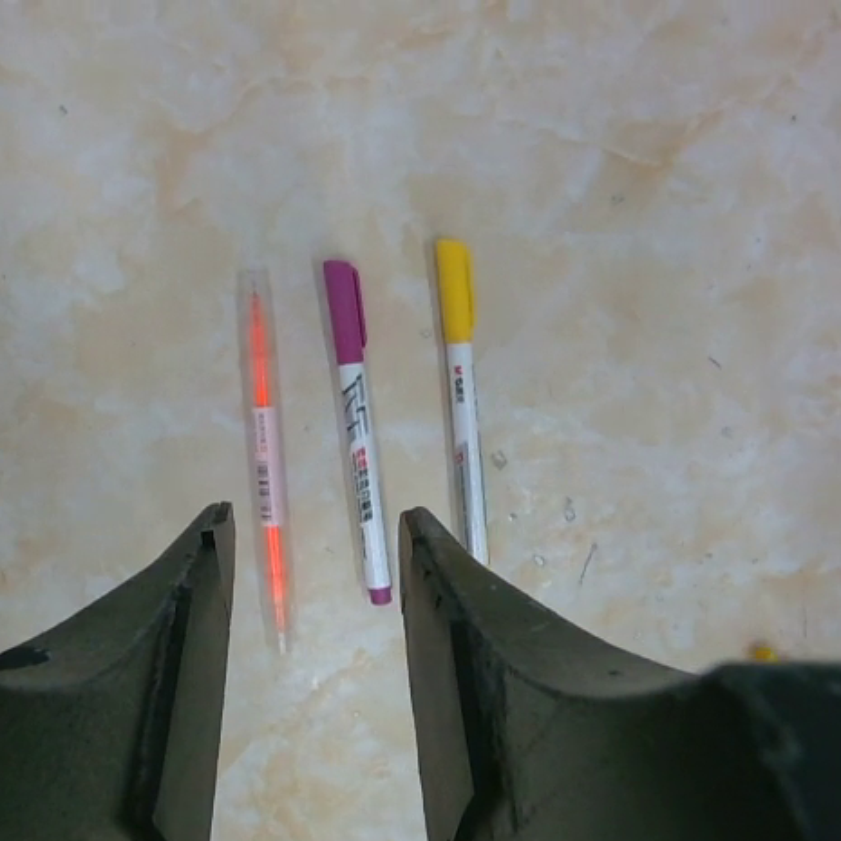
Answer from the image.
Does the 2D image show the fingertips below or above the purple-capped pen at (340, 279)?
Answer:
below
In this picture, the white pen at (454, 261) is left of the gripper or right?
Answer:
right
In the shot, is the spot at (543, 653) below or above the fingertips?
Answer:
below
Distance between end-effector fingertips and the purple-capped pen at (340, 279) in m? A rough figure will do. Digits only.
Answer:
0.15
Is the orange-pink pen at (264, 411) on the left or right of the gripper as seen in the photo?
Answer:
left
